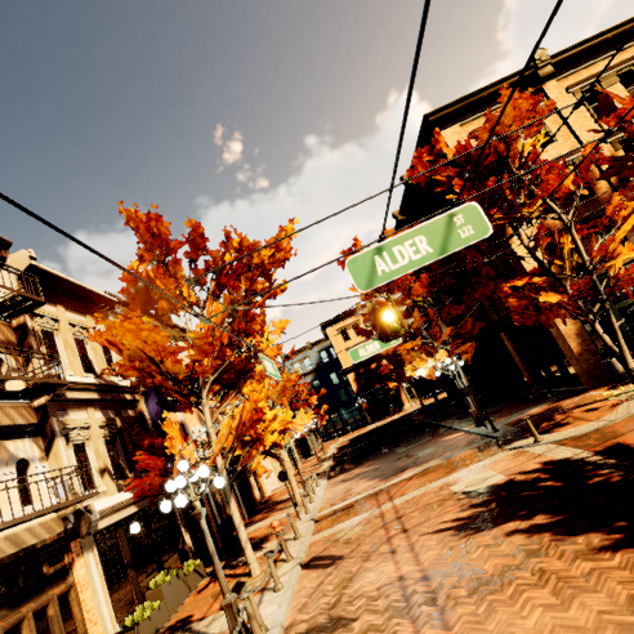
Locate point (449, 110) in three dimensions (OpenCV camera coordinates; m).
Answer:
(6.17, -9.74, 19.68)

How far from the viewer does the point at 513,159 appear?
1558 centimetres

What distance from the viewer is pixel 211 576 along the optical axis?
14.1 m

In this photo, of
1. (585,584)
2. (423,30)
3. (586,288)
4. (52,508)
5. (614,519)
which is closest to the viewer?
(423,30)

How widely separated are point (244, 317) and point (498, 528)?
8975 millimetres

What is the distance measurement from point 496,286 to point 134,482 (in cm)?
1382

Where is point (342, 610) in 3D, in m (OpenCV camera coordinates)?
(0.47, 5.70, 8.11)

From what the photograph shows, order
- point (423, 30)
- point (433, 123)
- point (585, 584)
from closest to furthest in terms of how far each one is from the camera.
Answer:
point (423, 30)
point (585, 584)
point (433, 123)

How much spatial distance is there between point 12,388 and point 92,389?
2.55 m

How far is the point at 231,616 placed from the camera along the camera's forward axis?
26.7ft

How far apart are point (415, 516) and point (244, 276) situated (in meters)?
9.08

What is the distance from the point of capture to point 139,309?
13098 mm

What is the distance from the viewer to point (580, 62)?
795 inches

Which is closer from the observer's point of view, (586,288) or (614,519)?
(614,519)

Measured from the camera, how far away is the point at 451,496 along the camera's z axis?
39.4ft

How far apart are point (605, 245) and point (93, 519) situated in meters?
16.0

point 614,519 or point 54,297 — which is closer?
point 614,519

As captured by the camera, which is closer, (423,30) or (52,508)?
(423,30)

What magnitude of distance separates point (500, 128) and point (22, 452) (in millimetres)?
16909

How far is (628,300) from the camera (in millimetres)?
17749

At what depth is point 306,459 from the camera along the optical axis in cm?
4514

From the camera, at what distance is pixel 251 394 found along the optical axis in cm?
1192

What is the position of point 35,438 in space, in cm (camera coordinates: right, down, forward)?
(-755, 326, 1068)
